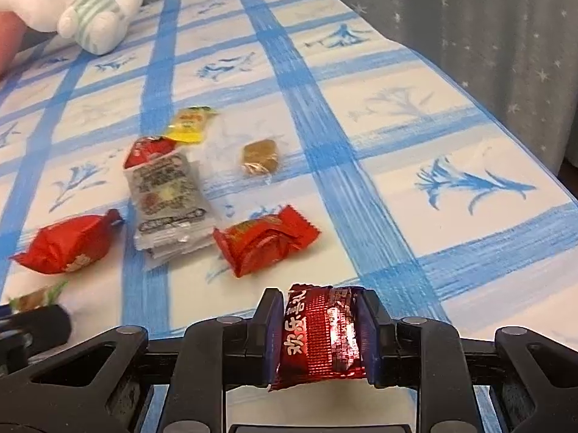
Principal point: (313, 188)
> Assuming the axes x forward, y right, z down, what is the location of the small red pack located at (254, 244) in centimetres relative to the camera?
(20.9, -3.0, 2.4)
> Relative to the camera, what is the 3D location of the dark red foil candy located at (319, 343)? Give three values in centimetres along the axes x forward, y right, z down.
(12.0, 0.0, 4.2)
